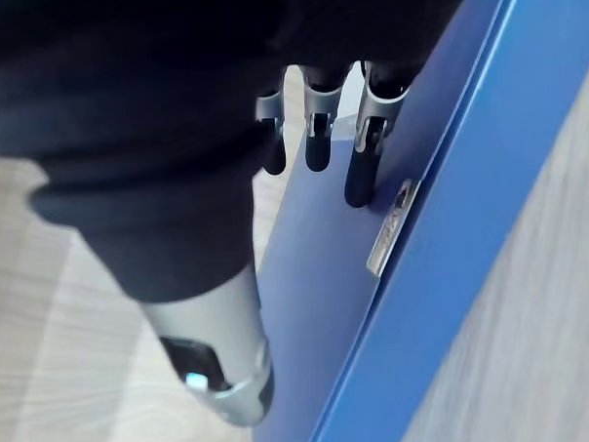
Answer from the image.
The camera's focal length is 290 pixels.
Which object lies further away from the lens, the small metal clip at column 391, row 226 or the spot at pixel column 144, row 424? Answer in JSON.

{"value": "spot at pixel column 144, row 424"}

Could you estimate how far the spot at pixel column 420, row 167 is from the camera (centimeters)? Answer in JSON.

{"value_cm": 10.8}

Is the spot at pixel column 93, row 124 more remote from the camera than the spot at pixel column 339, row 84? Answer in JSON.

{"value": false}

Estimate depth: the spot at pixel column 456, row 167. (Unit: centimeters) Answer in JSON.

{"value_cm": 10.3}

